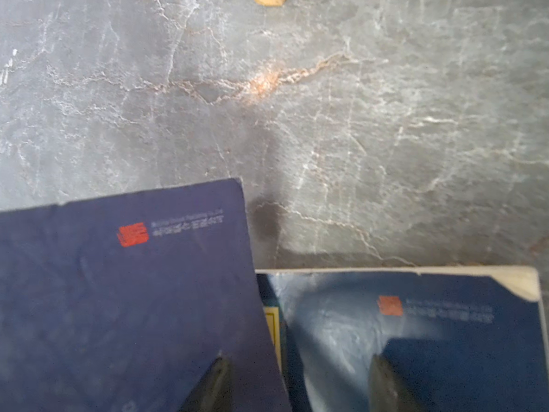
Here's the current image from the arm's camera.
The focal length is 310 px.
Q: Cutting the print down the middle and keeping only the right piece, would you still have most of the navy book located at [22, 375]?
A: no
Q: Assuming they are the same real size, which would fill more of this camera's frame, the yellow label located at [272, 312] or the navy book located at [22, 375]?
A: the navy book
Q: If this photo were converted to a disparity image with closer points shown lighter, which would be lighter, the yellow label located at [272, 312] or the navy book located at [22, 375]?
A: the navy book
Q: If the yellow label located at [272, 312] slid into the navy book located at [22, 375], which way would the navy book located at [22, 375] get knocked from the camera's view, right or left?
A: left
